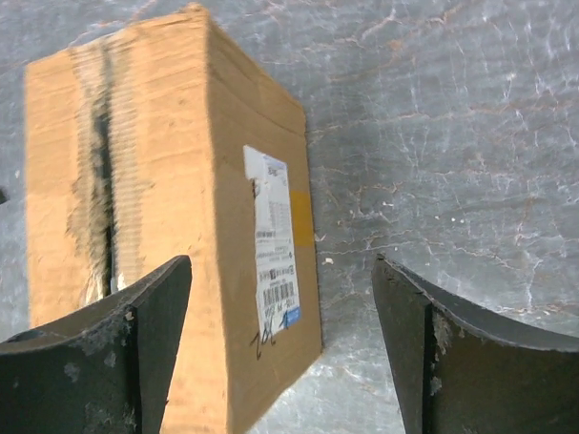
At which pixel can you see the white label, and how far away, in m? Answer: <273, 242>, 0.265 m
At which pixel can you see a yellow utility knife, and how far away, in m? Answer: Not found
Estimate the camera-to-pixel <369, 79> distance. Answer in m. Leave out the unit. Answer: 0.360
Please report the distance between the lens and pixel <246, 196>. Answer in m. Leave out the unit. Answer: 0.235
